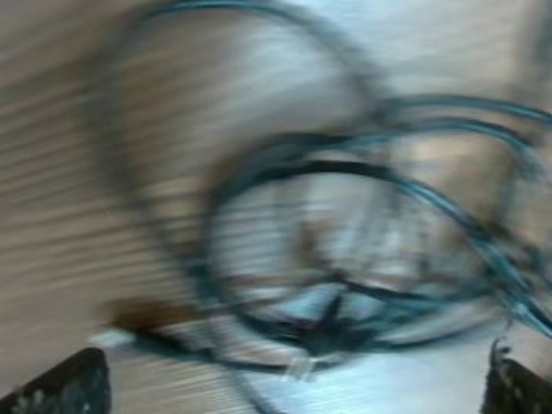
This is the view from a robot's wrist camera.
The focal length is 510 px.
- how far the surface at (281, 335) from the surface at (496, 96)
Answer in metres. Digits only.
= 0.147
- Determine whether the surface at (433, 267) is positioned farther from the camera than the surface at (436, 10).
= yes
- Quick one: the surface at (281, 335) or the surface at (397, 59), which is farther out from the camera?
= surface at (281, 335)
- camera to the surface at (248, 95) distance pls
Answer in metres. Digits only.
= 0.201
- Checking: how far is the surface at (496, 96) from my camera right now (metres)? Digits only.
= 0.208
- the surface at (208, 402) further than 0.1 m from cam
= yes
